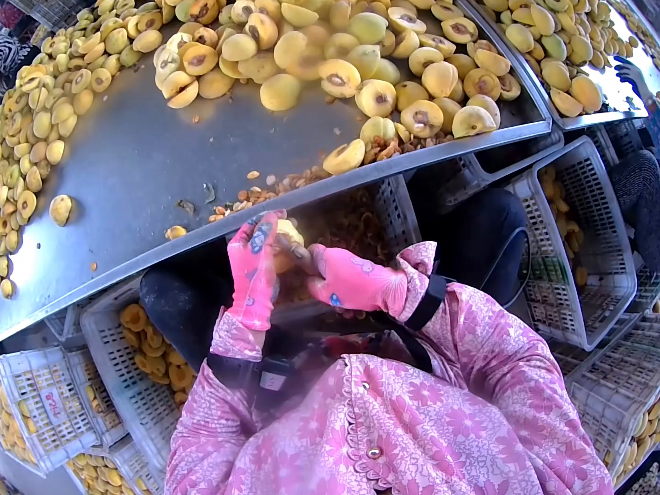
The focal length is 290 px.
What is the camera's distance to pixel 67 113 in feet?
1.479

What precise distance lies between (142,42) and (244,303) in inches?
26.57

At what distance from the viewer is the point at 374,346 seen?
361 millimetres

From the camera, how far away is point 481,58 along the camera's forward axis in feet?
1.206

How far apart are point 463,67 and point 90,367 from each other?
4.149ft

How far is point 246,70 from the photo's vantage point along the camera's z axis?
40.8 cm

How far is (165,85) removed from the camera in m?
0.399

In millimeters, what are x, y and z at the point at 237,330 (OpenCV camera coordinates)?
(-100, 91, 292)

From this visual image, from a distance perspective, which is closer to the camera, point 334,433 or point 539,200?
point 334,433

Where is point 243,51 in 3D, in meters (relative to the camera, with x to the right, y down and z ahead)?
(-0.139, -0.333, 0.383)

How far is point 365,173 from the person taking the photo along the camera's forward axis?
14.31 inches

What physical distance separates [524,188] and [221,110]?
74.1 cm

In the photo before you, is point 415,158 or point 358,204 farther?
point 358,204

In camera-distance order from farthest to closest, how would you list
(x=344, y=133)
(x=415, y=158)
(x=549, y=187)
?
(x=549, y=187) → (x=344, y=133) → (x=415, y=158)

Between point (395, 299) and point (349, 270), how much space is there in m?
0.057

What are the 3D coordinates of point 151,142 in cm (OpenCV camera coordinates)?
(-34.3, -20.9, 45.1)

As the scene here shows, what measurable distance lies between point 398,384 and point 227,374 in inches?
7.32

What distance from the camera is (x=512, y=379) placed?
0.759ft

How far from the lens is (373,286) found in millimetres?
292

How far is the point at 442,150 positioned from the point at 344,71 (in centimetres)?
18.7

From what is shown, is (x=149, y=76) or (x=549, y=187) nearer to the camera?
(x=149, y=76)

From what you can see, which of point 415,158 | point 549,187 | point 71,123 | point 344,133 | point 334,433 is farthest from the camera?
point 549,187

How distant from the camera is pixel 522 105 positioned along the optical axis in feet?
1.348
